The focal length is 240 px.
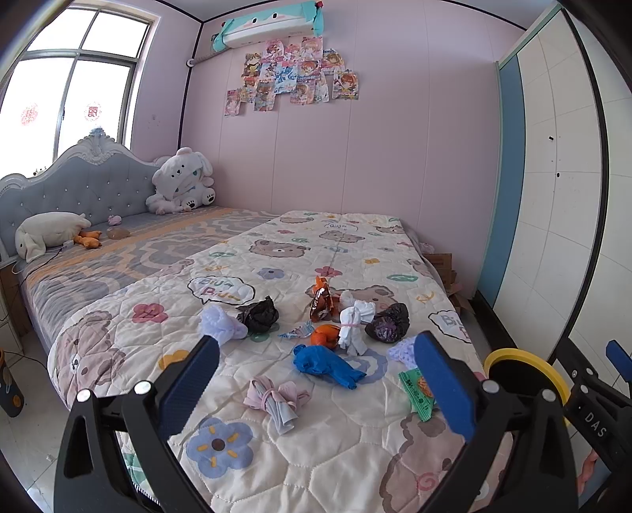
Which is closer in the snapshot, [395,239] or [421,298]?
[421,298]

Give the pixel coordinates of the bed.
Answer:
(119, 284)

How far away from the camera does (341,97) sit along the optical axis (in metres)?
1.54

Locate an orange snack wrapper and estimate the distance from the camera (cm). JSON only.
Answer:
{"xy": [321, 302], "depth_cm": 48.0}

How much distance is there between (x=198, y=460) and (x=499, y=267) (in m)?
1.82

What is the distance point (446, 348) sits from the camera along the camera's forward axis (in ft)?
1.33

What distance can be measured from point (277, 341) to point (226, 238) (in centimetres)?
85.9

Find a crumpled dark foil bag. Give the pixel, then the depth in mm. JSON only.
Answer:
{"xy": [386, 324], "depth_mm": 412}

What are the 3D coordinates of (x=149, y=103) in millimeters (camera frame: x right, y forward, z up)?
(-1585, 1486, 1569)

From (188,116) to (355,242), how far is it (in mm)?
2287

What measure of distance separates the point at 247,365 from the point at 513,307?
57.57 inches

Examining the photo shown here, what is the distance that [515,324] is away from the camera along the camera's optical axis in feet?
3.30

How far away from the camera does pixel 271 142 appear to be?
5.981 ft

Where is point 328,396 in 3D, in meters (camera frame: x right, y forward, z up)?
(0.015, 0.287, -0.168)

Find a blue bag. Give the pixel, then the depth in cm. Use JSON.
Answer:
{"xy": [323, 365], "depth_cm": 31.2}

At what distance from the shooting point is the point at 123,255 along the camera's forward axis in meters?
0.79

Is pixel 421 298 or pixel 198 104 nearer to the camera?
pixel 421 298

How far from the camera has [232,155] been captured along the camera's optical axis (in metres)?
1.95

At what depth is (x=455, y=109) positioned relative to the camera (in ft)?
4.32

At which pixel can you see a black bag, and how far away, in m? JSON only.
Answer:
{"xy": [259, 314], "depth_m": 0.417}

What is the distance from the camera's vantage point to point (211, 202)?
2.04m

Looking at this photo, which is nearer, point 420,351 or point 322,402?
point 420,351
